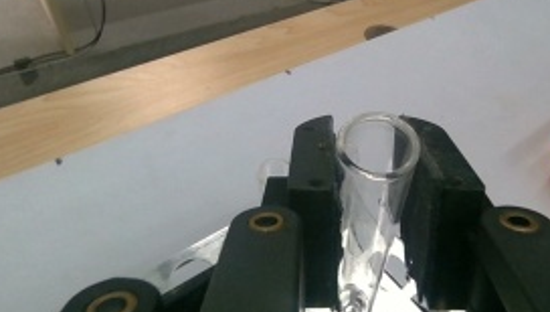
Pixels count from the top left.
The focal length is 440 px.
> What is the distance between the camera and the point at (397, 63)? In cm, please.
Roughly 42.1cm from the viewpoint.
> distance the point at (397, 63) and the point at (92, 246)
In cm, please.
The distance is about 30.6cm.
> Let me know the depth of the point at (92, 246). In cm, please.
Roughly 28.6cm from the viewpoint.
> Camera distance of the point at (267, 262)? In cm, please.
I'd estimate 6.4cm.
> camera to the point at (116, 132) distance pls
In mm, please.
Approximately 380mm.
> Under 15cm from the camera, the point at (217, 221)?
no
